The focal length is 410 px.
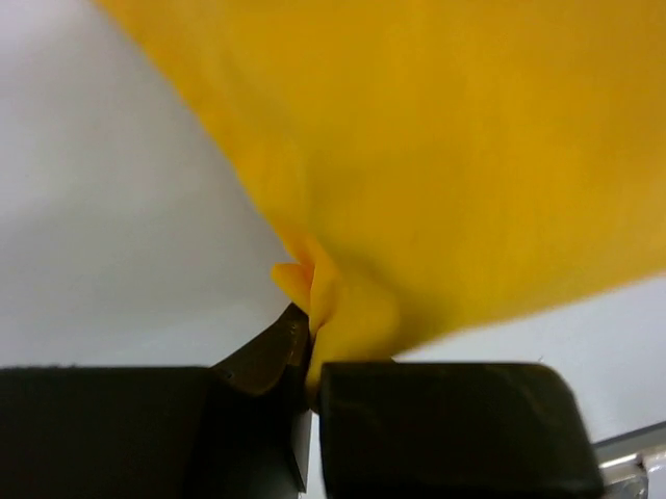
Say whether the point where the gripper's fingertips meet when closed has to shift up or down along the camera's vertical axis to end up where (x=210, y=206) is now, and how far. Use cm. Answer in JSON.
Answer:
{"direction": "up", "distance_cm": 3.4}

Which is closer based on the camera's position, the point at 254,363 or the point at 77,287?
the point at 254,363

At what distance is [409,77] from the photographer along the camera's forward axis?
0.418ft

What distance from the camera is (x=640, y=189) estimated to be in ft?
0.466

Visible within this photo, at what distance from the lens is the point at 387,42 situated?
0.123 m

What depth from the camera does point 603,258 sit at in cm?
15.6

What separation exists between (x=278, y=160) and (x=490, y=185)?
7.4cm

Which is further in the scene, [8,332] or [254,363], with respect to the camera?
[8,332]

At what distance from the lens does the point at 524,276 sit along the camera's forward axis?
0.509ft

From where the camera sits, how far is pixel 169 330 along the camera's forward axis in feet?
0.553

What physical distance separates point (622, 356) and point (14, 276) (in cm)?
26.5

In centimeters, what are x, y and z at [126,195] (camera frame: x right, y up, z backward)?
(-7.2, 2.0, -13.9)

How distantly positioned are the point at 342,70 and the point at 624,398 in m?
0.212

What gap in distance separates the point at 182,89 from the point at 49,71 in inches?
1.49

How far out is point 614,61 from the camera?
0.413 feet

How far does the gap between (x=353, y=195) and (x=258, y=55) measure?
0.175ft

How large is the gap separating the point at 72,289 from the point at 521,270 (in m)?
0.173

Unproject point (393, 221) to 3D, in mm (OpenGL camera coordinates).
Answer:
(21, 12, -144)

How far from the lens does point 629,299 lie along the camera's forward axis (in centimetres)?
17.6

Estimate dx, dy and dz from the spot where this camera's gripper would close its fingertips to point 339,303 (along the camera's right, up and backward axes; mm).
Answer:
(7, 1, 20)

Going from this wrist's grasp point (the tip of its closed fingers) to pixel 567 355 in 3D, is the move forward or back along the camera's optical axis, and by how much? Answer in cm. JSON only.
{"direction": "forward", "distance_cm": 3.9}

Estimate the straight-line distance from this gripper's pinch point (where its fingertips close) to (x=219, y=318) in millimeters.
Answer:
47

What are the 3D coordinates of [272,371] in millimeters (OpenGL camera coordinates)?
(-12, -22, -77)

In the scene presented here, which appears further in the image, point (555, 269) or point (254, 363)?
point (555, 269)

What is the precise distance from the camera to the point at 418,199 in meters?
0.143
